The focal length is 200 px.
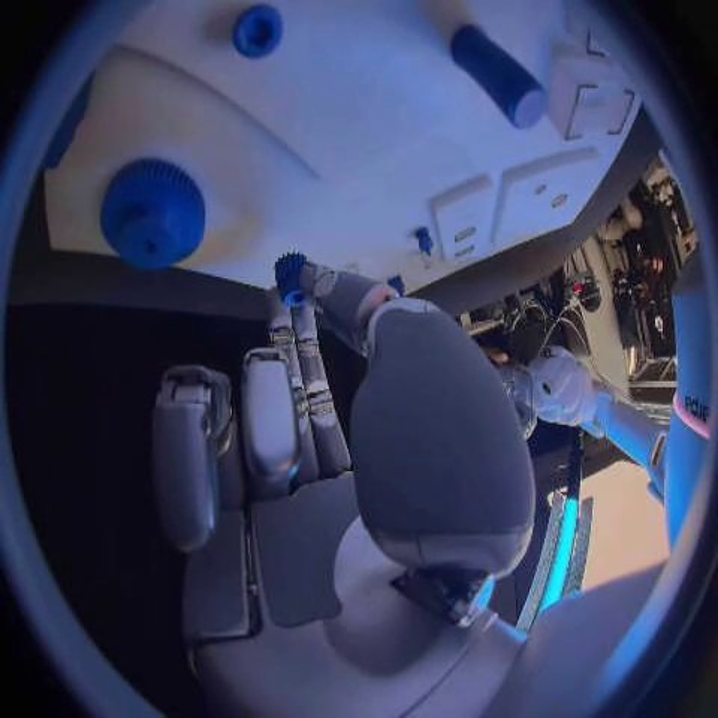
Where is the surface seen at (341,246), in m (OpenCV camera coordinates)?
(-0.010, -0.078, 0.165)

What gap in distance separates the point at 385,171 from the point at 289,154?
2.21 inches

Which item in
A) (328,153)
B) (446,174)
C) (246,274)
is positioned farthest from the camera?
(246,274)

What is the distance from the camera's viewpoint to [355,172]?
0.312ft

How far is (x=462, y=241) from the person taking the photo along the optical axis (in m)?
0.183

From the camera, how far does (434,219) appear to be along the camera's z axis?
0.500 ft

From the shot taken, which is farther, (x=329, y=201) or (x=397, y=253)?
(x=397, y=253)

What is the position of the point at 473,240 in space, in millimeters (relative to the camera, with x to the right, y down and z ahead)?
(131, -104, 183)

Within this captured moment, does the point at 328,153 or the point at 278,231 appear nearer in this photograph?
the point at 328,153

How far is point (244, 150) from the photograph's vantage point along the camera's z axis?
0.067 meters

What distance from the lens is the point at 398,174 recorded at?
10.6 cm

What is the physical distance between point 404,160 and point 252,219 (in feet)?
0.322

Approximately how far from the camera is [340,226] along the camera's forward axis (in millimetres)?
141

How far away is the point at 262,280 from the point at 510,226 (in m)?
0.269

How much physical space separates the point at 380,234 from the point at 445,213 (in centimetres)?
5.7

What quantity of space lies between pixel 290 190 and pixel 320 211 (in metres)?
0.027

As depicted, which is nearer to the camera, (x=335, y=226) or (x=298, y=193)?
(x=298, y=193)

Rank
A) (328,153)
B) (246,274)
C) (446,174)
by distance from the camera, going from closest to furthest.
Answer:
(328,153), (446,174), (246,274)

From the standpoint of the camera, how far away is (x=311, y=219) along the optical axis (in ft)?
0.413

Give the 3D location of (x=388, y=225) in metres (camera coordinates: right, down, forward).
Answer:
(0.029, -0.089, 0.153)

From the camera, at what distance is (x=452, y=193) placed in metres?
0.125

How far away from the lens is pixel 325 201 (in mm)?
115

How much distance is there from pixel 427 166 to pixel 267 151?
96 millimetres
